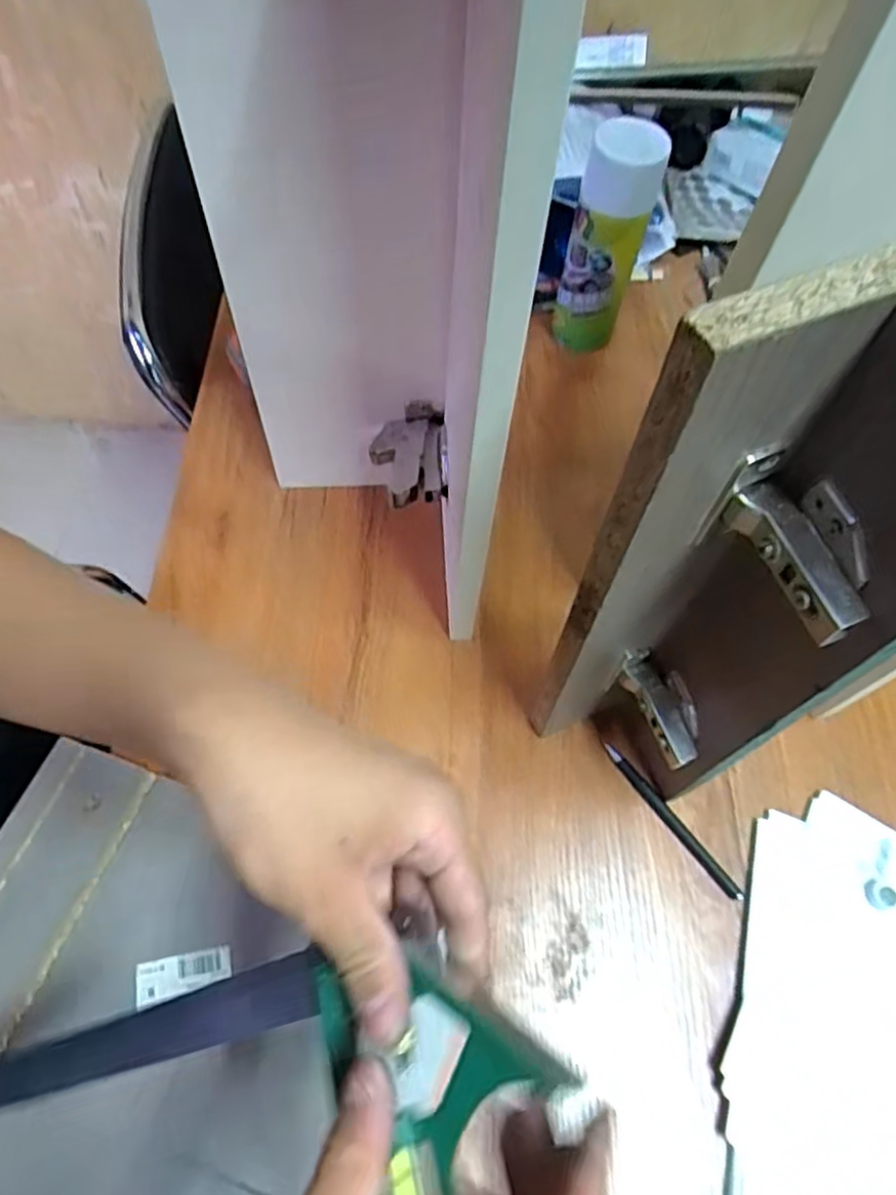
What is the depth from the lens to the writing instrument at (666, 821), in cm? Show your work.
Opposite edges: (604, 742), (739, 900)
Actual size parallel to the image plane ≈ 15.3 cm
Size in pixels = √((739 - 604)² + (900 - 742)²) = 208 px
Focal length ≈ 720 px
Depth = focal length × actual size / size in pixels = 720 × 15.3 / 208 = 53.0 cm
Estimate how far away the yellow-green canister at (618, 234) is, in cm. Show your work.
Opposite edges: (639, 118), (575, 353)
Actual size parallel to the image plane ≈ 23.4 cm
Size in pixels = √((639 - 575)² + (353 - 118)²) = 244 px
Depth = focal length × actual size / size in pixels = 720 × 23.4 / 244 = 69.0 cm
